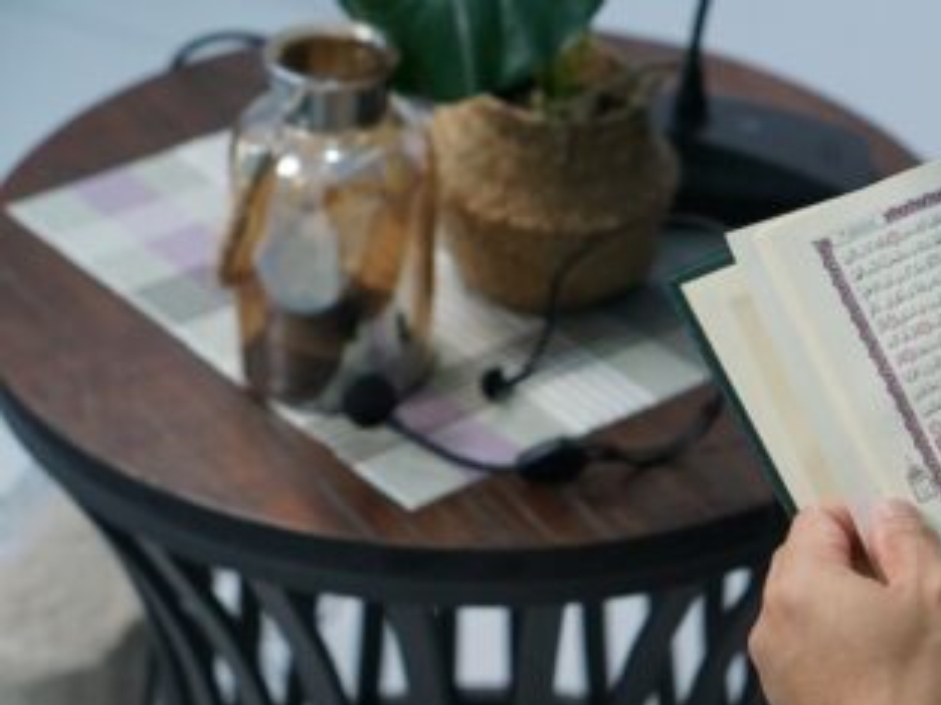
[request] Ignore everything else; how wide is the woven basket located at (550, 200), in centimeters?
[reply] 11.6 centimeters.
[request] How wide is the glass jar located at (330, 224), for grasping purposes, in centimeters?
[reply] 10.2 centimeters.
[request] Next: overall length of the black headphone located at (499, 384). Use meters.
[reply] 0.183 meters.
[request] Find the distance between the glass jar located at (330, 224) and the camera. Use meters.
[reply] 1.747 meters.
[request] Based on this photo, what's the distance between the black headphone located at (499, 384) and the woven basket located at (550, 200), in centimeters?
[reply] 10.1 centimeters.
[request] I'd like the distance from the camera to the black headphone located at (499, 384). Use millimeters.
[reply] 1796 millimeters.
